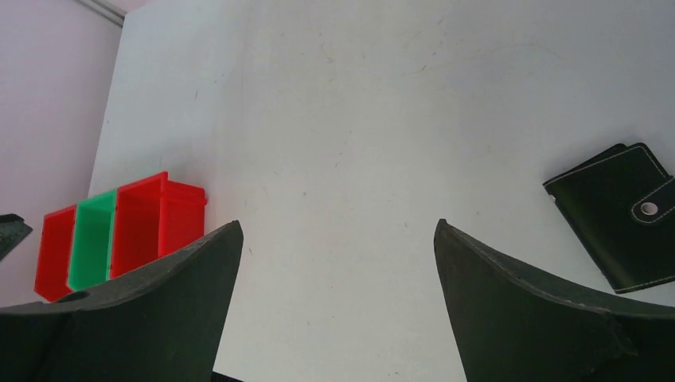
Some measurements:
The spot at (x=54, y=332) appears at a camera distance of 5.2cm.
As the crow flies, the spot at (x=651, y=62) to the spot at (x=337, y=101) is 31.7cm.
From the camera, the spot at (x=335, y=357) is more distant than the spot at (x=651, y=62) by 9.4cm.
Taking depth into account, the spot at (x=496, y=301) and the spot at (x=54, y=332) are 9.4cm apart.
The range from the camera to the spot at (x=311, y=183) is 44.9cm.
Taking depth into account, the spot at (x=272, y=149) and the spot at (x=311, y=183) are 9.1cm apart.
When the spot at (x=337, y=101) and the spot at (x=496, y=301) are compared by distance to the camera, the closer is the spot at (x=496, y=301).
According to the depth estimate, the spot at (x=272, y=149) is 49.5cm from the camera.
